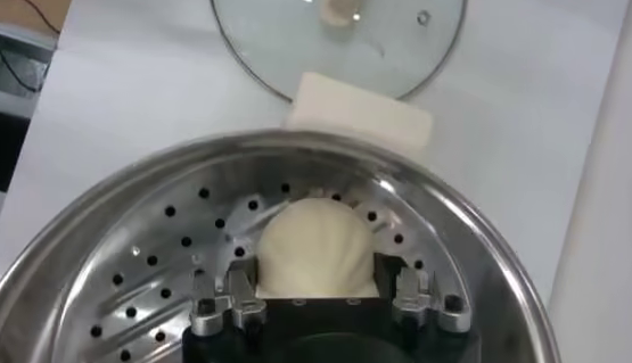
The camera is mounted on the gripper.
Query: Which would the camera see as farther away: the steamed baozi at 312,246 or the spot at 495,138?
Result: the spot at 495,138
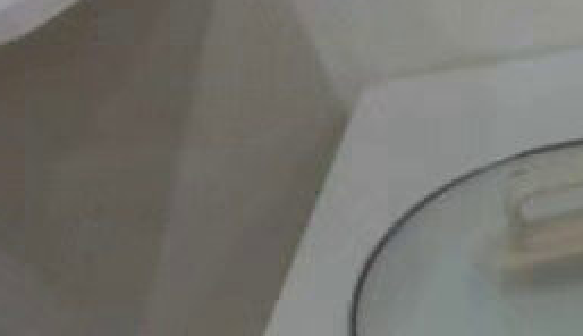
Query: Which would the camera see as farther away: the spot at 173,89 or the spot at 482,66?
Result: the spot at 173,89
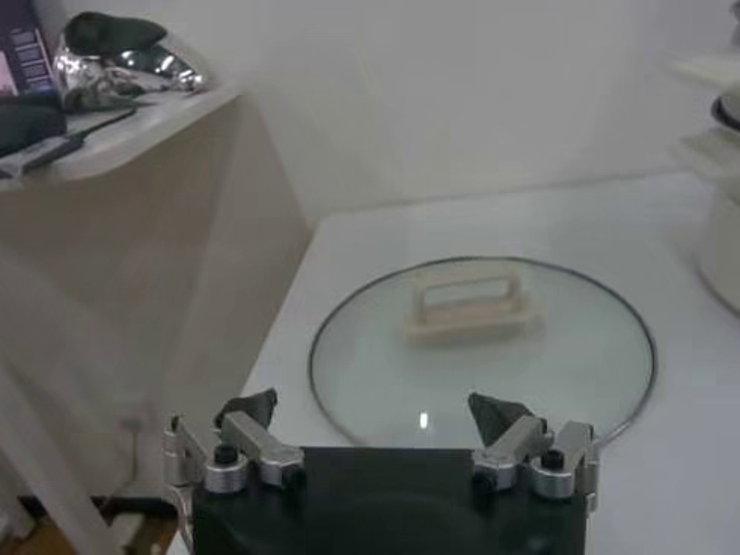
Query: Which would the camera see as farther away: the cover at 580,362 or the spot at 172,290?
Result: the spot at 172,290
